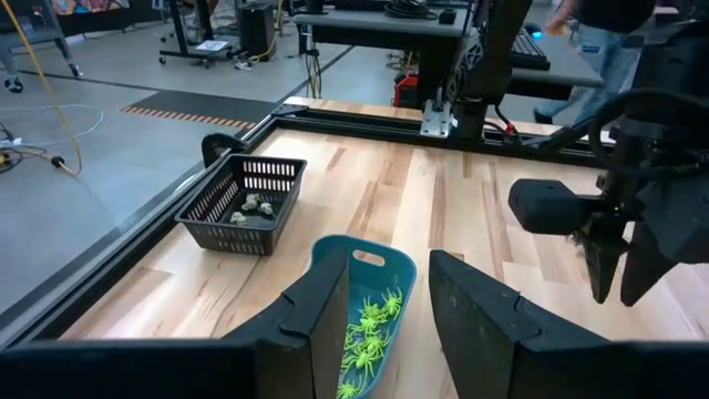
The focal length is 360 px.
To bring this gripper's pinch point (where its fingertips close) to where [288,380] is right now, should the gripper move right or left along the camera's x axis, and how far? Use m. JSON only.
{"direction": "left", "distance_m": 0.019}

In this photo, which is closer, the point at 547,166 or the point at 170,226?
the point at 170,226

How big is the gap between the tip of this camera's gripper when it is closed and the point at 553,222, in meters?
0.202

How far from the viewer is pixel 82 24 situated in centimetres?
450.1

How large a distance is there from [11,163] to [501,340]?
306.6 centimetres

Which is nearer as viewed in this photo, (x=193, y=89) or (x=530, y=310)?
(x=530, y=310)

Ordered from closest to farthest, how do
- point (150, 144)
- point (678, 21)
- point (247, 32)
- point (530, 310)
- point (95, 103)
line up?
point (530, 310)
point (678, 21)
point (150, 144)
point (95, 103)
point (247, 32)

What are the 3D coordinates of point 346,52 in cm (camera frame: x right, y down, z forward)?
(-14.1, -184.0, 438.7)

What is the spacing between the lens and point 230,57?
402.9 centimetres

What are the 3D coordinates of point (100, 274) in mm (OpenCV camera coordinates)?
(-262, 73, 361)

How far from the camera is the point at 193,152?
2388 mm

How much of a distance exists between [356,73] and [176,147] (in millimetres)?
2047

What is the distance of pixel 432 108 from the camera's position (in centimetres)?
74.5

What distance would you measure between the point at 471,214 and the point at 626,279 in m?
0.208

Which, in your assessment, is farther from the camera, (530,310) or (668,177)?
(668,177)

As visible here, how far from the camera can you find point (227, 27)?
4423 mm

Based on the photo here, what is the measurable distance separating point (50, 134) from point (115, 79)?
1.246 meters

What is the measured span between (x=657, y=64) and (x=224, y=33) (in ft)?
16.316

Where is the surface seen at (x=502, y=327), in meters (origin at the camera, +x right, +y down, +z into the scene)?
(0.026, 0.022, 0.064)

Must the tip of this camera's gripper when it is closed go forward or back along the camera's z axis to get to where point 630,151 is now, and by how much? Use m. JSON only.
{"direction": "forward", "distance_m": 0.138}

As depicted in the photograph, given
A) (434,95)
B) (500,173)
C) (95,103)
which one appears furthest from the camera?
(95,103)

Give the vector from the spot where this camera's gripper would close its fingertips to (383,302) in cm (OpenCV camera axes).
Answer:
(1.6, 7.9, 24.5)

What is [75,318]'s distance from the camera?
1.094 ft

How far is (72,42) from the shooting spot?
4495mm

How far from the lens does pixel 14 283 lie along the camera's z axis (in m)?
1.459

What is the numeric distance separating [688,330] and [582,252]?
0.119m

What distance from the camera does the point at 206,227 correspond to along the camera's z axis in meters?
0.380
